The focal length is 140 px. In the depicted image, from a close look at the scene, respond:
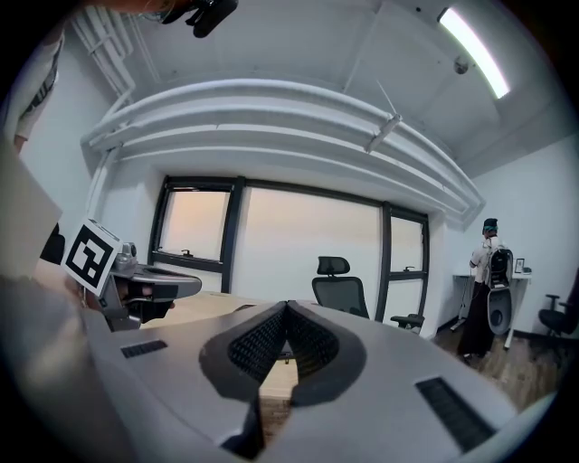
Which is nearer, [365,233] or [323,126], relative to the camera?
[323,126]

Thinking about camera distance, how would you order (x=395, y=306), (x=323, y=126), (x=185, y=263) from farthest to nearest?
1. (x=395, y=306)
2. (x=185, y=263)
3. (x=323, y=126)

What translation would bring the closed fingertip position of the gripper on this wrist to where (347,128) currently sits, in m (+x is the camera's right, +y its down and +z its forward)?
(0.432, -0.812, 0.681)

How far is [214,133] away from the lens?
909 millimetres

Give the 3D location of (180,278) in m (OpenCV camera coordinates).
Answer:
(-0.152, 0.061, 0.159)

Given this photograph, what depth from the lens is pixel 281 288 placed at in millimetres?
1241

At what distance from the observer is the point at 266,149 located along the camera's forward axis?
41.08 inches

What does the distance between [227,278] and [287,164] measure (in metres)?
1.104

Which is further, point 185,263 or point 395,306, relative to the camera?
point 395,306

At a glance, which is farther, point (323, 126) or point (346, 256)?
point (346, 256)

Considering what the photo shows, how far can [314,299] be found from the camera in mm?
1258

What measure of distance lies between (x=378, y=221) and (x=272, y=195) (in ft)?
4.061

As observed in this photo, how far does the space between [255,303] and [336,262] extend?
2.562 feet

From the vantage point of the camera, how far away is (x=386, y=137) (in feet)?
2.528

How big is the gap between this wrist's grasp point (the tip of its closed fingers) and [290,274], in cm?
120.2

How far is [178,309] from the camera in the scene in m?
0.525

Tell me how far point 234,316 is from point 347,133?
3.890ft

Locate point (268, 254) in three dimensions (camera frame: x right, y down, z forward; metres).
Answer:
(-0.188, 0.185, 1.264)

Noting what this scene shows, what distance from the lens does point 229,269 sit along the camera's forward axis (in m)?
1.128

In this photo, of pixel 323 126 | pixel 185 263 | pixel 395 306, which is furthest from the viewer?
pixel 395 306

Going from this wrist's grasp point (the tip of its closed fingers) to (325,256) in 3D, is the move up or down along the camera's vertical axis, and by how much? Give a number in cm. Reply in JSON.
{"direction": "down", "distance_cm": 14.4}

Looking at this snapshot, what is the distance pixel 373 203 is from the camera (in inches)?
55.75

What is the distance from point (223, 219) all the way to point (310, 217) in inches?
33.92

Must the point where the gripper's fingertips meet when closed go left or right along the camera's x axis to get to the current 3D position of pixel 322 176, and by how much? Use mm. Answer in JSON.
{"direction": "right", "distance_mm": 306}

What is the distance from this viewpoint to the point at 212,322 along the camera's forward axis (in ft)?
0.204

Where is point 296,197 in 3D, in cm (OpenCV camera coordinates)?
(8.0, -37.7, 135.2)

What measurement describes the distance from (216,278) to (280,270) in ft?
1.977
